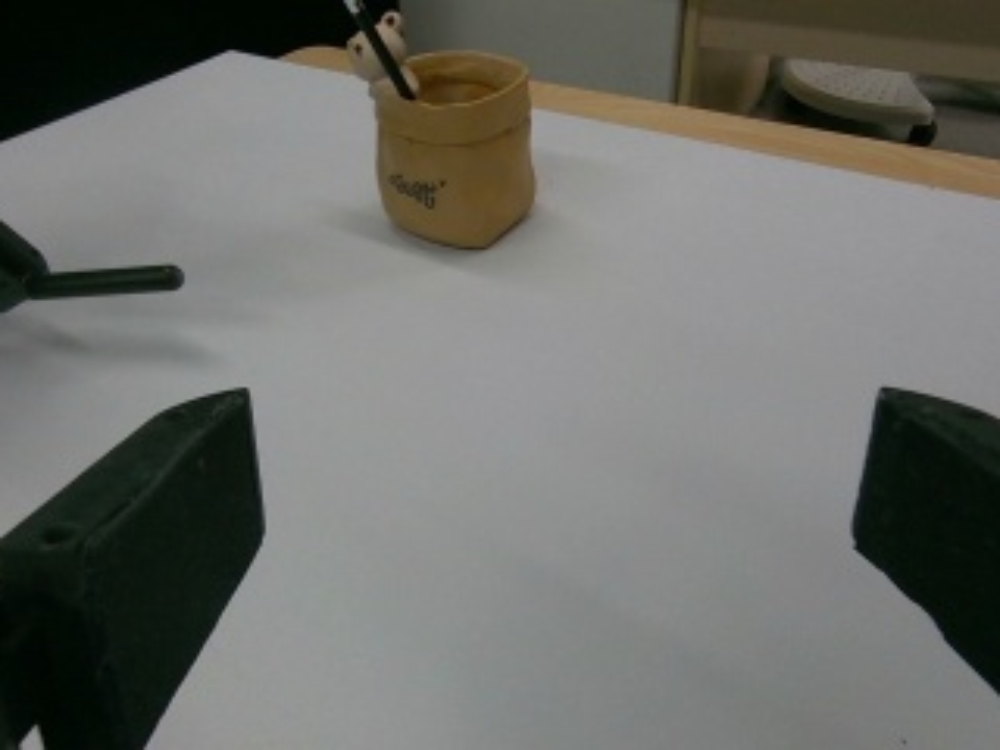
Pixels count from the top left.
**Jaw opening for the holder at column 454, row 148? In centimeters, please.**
7.8 cm

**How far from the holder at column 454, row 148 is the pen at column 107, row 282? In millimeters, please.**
166 mm

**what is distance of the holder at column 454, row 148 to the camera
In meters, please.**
0.317 m

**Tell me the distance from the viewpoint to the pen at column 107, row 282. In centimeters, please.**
29.6 cm

